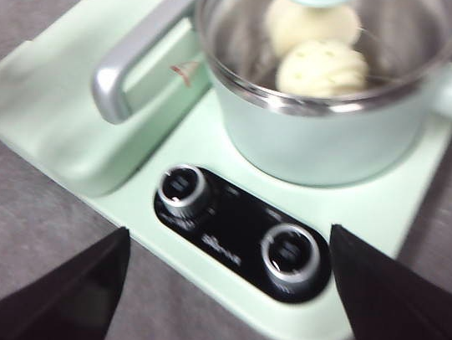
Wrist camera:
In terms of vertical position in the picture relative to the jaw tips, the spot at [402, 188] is further up.
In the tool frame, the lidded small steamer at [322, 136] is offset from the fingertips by 5 cm right, 0 cm up and 10 cm forward.
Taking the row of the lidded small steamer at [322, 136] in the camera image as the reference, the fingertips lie below it.
